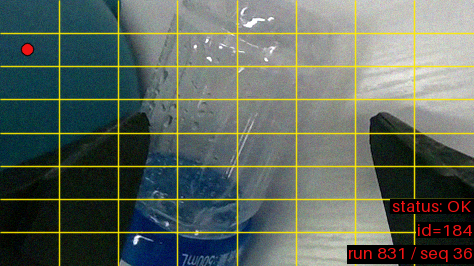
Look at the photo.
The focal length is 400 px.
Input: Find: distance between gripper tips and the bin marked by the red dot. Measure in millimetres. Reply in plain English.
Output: From the end effector fingertips to the bin marked by the red dot it is 101 millimeters.
